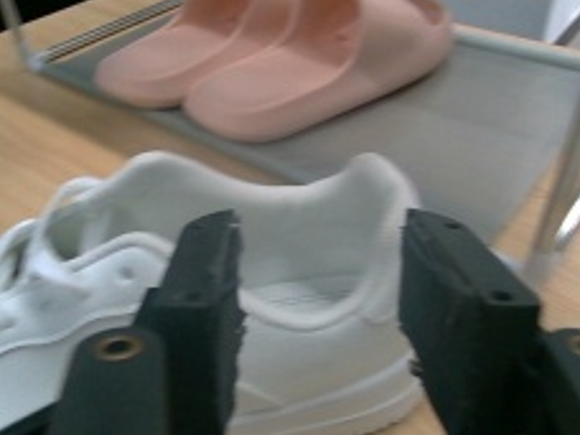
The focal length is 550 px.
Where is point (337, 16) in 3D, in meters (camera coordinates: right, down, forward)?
(0.037, -0.158, 0.438)

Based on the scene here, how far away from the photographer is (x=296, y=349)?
184 mm

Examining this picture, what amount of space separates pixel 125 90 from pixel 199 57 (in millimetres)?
65

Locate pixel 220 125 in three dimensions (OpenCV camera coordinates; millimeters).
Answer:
(-49, -63, 383)

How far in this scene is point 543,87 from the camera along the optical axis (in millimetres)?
434

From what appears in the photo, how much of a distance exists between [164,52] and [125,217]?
270 millimetres

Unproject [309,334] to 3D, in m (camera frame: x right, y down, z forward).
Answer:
(0.006, 0.039, 0.183)

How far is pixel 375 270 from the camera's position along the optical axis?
185 millimetres

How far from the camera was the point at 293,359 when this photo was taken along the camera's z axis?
0.610 feet

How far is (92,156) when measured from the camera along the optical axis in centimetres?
40.1

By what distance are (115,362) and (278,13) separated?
1.448 feet

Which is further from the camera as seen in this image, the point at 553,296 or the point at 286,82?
the point at 286,82

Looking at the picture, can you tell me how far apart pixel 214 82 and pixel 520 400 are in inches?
14.34

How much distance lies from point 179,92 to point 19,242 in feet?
0.796

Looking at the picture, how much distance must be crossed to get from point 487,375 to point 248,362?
0.394ft

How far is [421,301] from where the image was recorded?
0.094 m

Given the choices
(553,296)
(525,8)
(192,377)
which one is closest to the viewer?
(192,377)

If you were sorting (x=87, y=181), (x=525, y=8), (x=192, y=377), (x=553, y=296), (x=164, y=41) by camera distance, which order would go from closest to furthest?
(x=192, y=377), (x=87, y=181), (x=553, y=296), (x=164, y=41), (x=525, y=8)

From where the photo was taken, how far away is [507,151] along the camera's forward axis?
37.4cm

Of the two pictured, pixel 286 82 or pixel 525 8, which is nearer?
pixel 286 82

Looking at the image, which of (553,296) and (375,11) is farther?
(375,11)

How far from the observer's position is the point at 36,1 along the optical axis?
1.177 metres

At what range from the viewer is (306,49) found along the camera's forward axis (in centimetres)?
44.1
